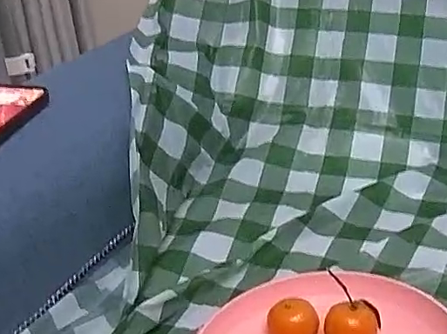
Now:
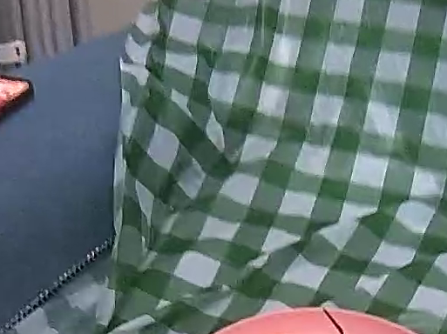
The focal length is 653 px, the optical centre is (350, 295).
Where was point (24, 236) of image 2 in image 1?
[52, 226]
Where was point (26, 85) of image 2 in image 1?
[41, 91]
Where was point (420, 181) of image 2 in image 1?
[415, 151]
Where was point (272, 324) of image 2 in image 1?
[282, 289]
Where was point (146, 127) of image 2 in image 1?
[156, 122]
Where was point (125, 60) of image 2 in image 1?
[131, 62]
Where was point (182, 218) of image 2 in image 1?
[195, 203]
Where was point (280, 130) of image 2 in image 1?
[280, 115]
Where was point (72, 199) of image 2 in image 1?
[93, 191]
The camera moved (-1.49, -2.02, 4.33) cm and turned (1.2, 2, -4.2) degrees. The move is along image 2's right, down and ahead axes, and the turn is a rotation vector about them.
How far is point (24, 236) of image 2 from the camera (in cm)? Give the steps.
In image 1: (52, 226)
Lens distortion: too large to triangulate
Depth by eye ≈ 43.2 cm
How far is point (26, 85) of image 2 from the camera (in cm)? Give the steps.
In image 1: (41, 91)
Lens distortion: too large to triangulate
Depth by eye ≈ 46.7 cm
